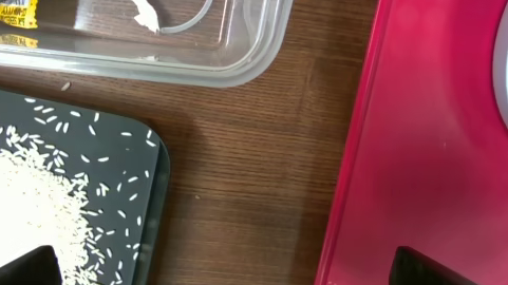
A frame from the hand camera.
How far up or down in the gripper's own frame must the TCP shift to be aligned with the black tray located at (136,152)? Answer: 2.7cm down
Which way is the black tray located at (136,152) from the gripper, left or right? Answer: Left
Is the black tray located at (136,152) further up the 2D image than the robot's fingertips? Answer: Yes
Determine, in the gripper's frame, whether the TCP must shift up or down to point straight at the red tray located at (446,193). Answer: Down
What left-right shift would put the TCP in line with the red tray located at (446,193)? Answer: 15.6cm to the right
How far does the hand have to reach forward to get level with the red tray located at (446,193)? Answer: 13.1cm
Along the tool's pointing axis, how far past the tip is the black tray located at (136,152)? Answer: 11.9cm
